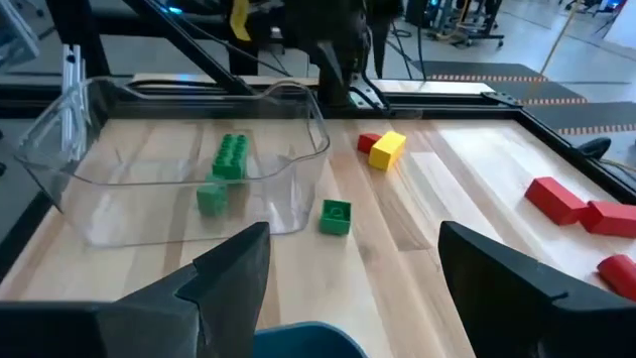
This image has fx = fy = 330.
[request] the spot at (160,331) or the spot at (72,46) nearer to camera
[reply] the spot at (160,331)
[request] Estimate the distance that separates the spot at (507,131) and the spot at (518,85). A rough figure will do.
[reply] approximately 3526 mm
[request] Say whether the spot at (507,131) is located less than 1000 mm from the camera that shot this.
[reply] yep
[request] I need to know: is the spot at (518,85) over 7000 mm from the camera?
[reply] nope
